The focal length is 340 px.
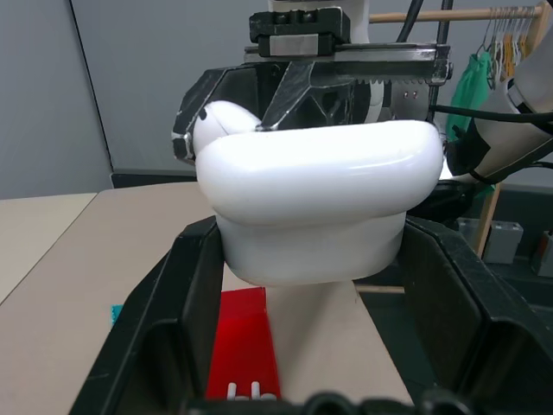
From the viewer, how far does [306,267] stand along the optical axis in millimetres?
88

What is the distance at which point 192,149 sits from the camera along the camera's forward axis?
0.257ft

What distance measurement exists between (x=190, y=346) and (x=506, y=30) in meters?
0.97

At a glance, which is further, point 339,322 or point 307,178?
point 339,322

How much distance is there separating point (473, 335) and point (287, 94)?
0.208 ft

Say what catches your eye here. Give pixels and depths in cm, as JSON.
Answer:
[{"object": "white case", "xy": [311, 199], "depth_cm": 6.8}]

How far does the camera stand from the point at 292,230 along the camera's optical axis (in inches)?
3.23

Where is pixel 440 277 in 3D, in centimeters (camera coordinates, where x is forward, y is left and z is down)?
(7.0, -3.4, 1.4)

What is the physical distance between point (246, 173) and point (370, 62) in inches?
2.51

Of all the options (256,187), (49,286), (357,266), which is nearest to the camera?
(256,187)

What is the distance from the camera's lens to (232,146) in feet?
0.21

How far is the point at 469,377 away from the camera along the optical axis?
6.4 centimetres

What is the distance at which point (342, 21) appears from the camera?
113 millimetres

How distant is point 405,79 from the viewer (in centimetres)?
9.9

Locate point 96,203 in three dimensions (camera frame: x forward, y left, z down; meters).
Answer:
(0.582, 0.309, -0.010)

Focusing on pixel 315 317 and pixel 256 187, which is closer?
pixel 256 187

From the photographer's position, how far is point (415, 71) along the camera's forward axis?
0.319 ft

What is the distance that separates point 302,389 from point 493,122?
260mm
